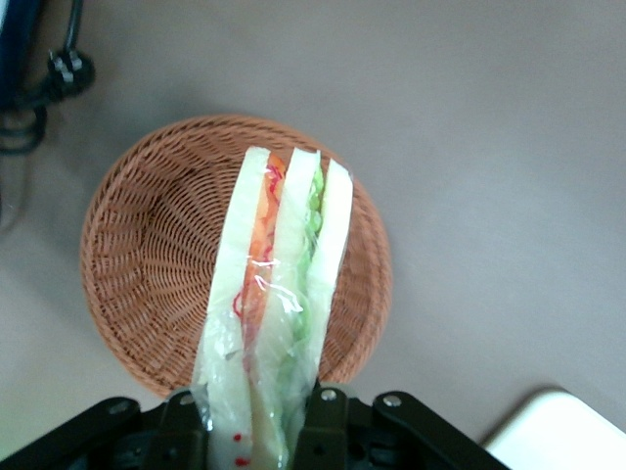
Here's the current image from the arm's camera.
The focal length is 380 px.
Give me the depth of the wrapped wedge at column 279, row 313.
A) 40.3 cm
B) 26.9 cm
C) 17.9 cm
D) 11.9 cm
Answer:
D)
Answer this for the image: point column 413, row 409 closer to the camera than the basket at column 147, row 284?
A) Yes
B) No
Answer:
A)
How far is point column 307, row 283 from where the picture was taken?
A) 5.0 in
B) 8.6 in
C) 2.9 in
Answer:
A)
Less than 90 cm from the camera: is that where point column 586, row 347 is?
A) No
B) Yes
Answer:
B)
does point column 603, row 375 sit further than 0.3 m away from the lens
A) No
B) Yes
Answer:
B)
